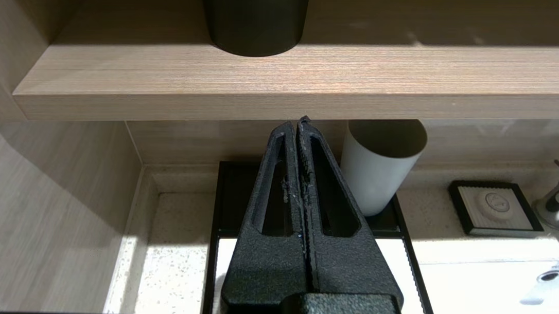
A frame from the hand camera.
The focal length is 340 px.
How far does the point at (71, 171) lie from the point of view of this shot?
approximately 29.4 cm
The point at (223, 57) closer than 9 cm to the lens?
no
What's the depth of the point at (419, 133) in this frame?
approximately 34.9 cm
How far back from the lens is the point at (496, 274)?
approximately 45.8 cm
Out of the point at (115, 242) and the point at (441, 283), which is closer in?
the point at (115, 242)
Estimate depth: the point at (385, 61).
approximately 21.7 cm
